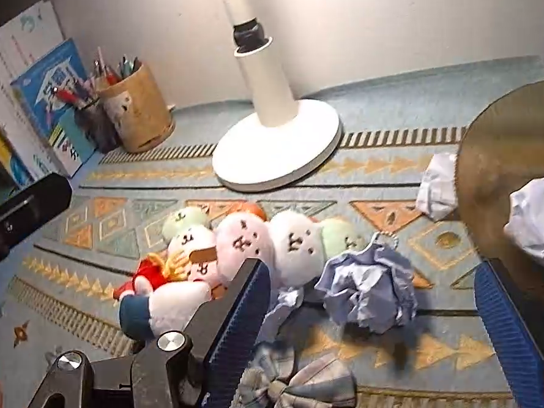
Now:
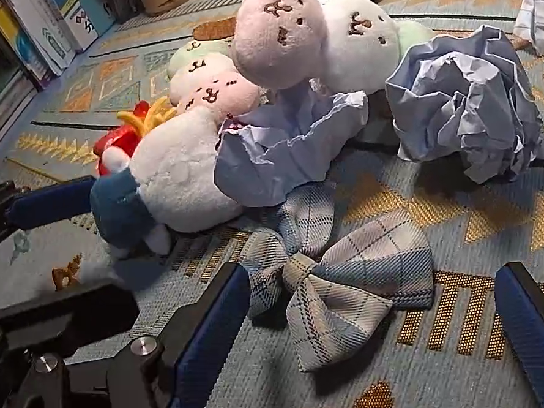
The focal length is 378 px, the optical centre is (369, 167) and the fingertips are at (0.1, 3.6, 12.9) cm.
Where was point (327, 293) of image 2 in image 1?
[294, 402]
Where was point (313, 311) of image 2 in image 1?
out of view
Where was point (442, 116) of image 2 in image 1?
[350, 303]
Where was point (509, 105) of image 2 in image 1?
[392, 293]
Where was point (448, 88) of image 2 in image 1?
[352, 288]
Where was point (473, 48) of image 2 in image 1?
[367, 257]
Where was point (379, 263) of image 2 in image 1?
[322, 384]
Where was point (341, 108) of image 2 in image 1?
[282, 305]
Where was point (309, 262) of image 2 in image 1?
[282, 385]
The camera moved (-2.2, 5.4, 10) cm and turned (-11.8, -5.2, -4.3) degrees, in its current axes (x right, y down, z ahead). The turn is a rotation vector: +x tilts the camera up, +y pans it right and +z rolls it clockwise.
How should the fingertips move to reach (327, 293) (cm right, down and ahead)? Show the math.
Same point in image 1: (294, 402)
Lens distortion: too large to triangulate
Estimated depth ~ 12.7 cm
Right of the camera ~ -1.5 cm
Down from the camera ~ 4.4 cm
From the fingertips = (right, down, depth) - fingertips = (-1.5, 4.4, 12.7) - (0.1, 3.6, 12.9) = (-1.6, 0.8, -0.2) cm
Would the fingertips close on that exact spot? yes
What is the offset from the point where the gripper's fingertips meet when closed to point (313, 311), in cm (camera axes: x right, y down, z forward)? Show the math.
Same point in image 1: out of view, so can't triangulate
Estimated depth ~ 12.1 cm
Right of the camera ~ -1.9 cm
Down from the camera ~ 4.9 cm
From the fingertips = (right, down, depth) - fingertips = (-1.9, 4.9, 12.1) - (0.1, 3.6, 12.9) = (-2.0, 1.3, -0.8) cm
Would the fingertips close on that exact spot? maybe
